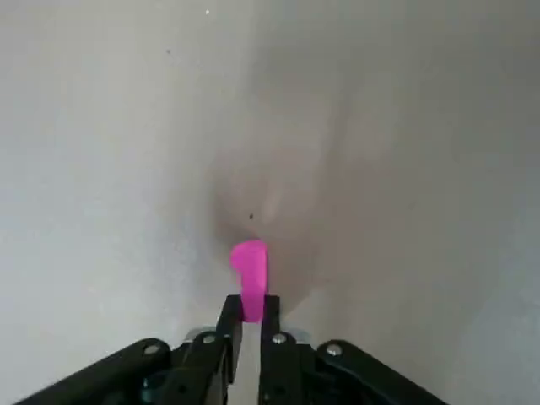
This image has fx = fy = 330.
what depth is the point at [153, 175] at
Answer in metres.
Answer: About 0.160 metres from the camera.
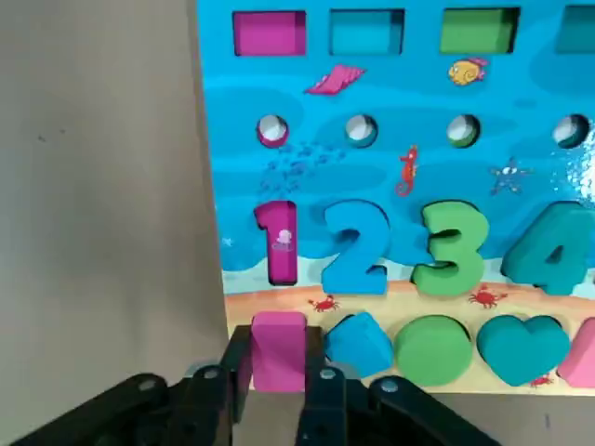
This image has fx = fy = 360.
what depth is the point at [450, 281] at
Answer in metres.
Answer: About 0.148 metres from the camera.
